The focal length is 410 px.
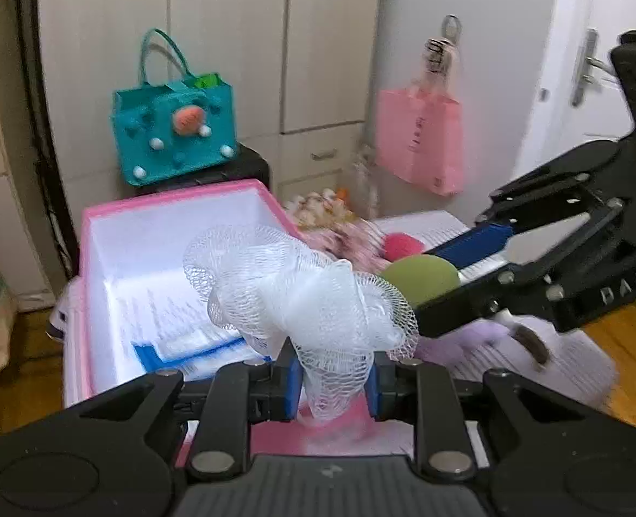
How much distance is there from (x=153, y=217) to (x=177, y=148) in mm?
545

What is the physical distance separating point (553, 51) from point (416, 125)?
461mm

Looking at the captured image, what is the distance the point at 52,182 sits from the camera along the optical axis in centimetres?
108.7

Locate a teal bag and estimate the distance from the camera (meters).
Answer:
[175,131], 0.844 meters

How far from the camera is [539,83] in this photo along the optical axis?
2.549 feet

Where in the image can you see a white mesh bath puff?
(295, 294)

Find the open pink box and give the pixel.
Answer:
(107,224)

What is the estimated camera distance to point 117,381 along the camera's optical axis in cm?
33.4

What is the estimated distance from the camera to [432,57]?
1.001 meters

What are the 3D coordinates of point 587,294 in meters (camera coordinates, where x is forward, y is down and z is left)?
(0.123, 0.014, -0.097)

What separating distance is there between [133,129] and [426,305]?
0.834 meters

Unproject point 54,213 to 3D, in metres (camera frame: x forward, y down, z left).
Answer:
(1.152, -0.147, 0.888)

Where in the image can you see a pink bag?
[420,142]

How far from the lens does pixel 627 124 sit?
101.9cm

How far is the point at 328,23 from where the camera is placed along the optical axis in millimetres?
1104

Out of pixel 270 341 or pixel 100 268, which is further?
pixel 100 268

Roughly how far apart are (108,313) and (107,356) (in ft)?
0.286

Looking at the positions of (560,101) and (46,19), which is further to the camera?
(560,101)

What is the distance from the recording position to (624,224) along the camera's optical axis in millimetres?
132

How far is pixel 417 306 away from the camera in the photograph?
0.184 meters

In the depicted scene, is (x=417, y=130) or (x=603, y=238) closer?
(x=603, y=238)
